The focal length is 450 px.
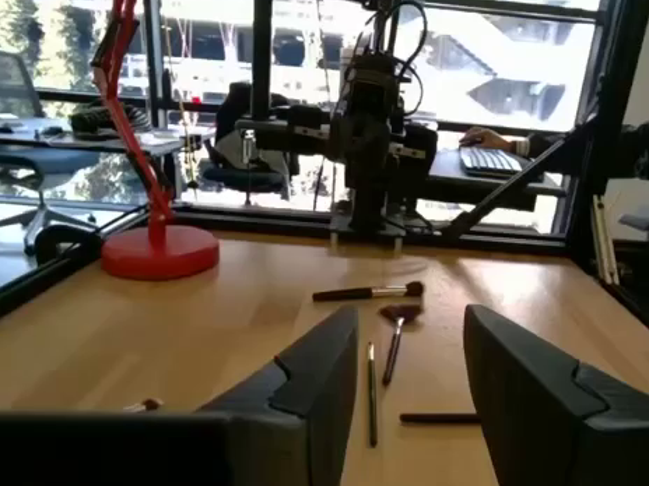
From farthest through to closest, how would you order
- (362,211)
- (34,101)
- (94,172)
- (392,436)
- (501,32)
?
(94,172) → (34,101) → (501,32) → (362,211) → (392,436)

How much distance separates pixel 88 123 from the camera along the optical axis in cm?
213.0

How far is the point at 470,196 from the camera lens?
0.748 metres

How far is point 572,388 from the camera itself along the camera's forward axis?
6.2 centimetres

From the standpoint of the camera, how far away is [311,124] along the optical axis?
581 mm

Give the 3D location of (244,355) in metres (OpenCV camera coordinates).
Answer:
(-0.074, 0.105, 0.433)

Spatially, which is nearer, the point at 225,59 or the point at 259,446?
the point at 259,446

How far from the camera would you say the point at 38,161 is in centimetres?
220.8

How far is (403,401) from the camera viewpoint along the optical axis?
0.370 metres

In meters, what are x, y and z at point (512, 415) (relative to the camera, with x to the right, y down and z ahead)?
(0.034, 0.031, 0.077)

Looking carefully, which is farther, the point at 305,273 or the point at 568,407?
the point at 305,273

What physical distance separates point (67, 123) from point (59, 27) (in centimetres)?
55.2

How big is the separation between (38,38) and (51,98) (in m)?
0.291

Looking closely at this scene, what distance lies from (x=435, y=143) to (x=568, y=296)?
0.275 meters

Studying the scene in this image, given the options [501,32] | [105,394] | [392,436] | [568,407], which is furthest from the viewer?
[501,32]

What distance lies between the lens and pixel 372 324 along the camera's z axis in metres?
0.493

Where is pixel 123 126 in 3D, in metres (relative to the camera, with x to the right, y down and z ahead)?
(-0.250, -0.147, 0.599)

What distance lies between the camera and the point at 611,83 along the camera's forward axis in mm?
637

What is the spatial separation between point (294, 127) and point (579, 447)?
0.560m

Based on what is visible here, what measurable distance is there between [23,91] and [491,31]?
2324 mm

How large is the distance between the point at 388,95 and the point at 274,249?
0.970ft

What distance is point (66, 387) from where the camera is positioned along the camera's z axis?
1.257ft

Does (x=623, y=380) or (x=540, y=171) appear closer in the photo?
(x=623, y=380)
